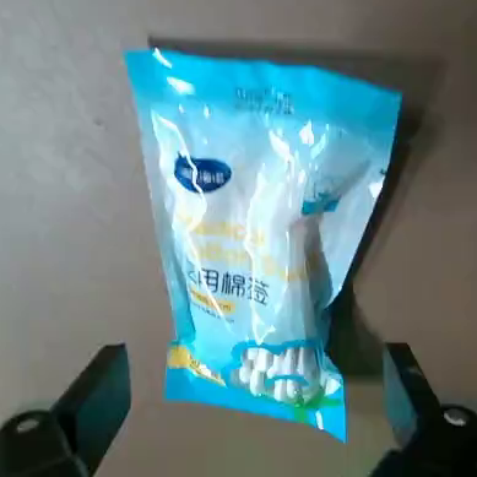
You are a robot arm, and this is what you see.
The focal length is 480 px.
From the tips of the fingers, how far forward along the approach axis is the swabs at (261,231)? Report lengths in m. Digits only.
0.029
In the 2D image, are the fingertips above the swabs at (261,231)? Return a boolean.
false
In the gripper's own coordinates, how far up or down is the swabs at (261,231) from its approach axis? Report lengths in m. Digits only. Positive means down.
-0.034
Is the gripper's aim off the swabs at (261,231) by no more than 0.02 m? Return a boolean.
false
